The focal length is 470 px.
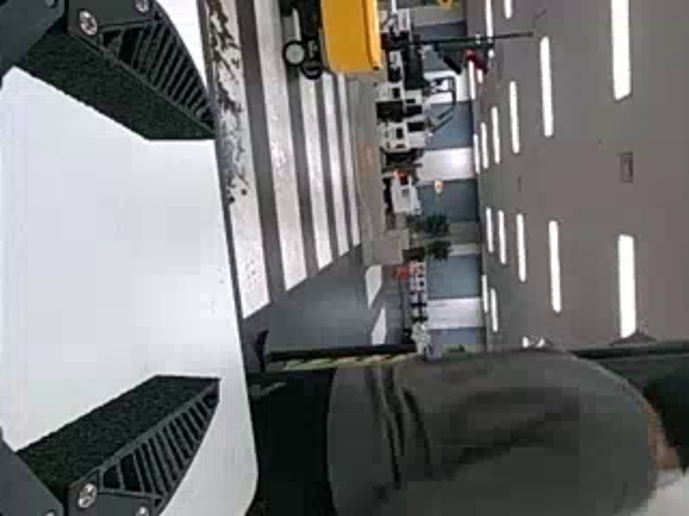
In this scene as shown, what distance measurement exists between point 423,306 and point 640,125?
8.249 metres

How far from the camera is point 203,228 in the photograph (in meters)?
0.603

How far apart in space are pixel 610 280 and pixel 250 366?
350.2cm

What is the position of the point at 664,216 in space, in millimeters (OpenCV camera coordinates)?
(2297, -303, 3142)

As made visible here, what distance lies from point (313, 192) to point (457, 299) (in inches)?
300.70

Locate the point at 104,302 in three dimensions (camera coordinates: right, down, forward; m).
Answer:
(-0.206, 0.038, 0.423)

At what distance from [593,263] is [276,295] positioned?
3428 mm

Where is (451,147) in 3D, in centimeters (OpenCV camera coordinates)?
(251.8, -261.1, 1080.2)

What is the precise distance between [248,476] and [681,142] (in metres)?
3.372

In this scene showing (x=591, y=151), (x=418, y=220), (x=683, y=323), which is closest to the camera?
(x=683, y=323)

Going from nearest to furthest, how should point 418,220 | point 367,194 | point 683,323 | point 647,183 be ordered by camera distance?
point 683,323
point 647,183
point 367,194
point 418,220

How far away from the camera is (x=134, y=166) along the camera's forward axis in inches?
18.78

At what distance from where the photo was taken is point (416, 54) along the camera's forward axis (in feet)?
29.815

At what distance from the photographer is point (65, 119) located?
395 mm

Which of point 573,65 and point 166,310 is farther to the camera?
point 573,65

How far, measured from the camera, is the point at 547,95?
5.900 meters

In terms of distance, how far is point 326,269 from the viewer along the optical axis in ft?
14.528

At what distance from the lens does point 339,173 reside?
533.9 cm

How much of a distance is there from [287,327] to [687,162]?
2.848 meters

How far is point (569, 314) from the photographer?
5.584 meters

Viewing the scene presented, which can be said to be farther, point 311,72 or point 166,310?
point 311,72

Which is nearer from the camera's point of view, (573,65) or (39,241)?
(39,241)

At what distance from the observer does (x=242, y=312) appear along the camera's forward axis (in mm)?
2545
